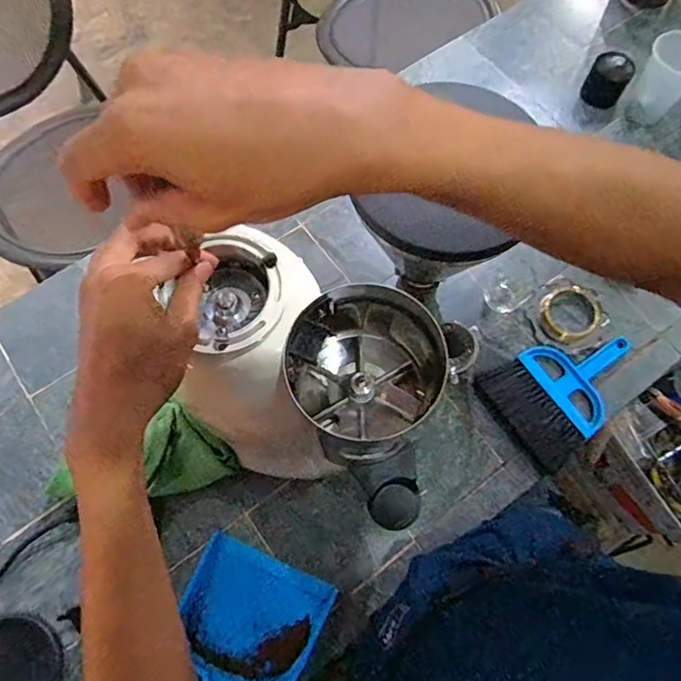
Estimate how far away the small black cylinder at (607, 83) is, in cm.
85.4
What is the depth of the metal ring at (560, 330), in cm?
73.9
